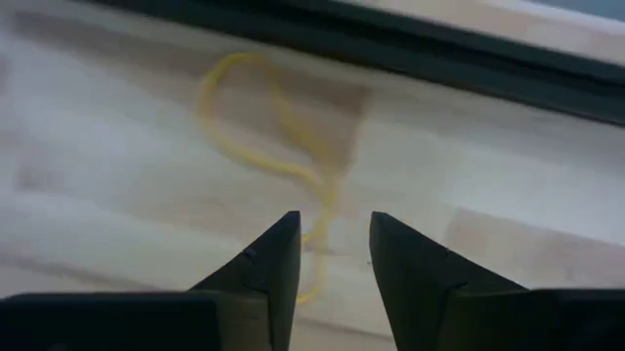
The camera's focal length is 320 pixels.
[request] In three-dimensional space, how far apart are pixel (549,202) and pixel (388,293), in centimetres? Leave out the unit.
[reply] 10.8
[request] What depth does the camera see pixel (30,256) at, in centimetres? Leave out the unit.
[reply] 17.0
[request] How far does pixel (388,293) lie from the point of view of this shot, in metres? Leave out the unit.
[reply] 0.096
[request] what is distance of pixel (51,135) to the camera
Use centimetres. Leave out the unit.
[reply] 15.9
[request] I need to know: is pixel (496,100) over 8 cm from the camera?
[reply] yes
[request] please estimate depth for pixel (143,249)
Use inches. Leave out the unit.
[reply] 6.5
